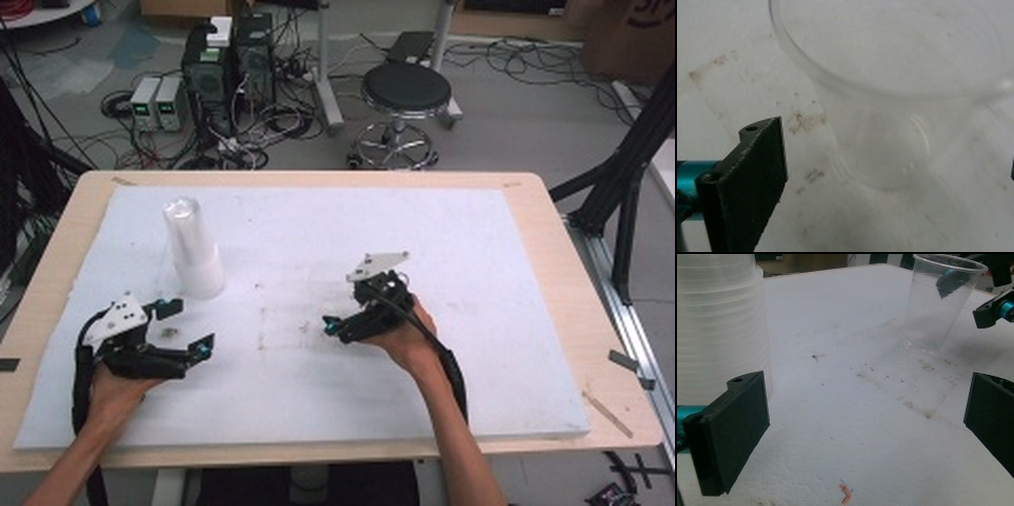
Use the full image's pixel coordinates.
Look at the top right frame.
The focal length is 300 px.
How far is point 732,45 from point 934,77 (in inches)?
5.02

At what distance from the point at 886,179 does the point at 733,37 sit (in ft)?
0.44

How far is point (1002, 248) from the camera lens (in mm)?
127

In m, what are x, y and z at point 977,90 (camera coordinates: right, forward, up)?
(0.077, 0.167, 0.021)

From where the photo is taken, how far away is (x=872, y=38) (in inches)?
7.45

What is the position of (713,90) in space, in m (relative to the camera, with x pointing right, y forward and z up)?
(-0.076, 0.176, 0.021)

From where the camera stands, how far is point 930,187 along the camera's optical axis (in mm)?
142

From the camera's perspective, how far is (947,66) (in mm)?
176

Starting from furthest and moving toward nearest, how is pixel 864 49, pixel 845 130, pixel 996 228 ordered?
pixel 864 49
pixel 845 130
pixel 996 228

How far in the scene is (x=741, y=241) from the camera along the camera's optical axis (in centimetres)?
7.4

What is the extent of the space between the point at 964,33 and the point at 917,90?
0.06 meters

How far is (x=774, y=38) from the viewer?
19.3 cm

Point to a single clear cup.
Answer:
(913, 71)

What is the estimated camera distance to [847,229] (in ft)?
0.44

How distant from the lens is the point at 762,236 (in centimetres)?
13.6

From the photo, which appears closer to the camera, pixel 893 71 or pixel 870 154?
pixel 870 154

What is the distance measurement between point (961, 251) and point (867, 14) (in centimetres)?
15.5
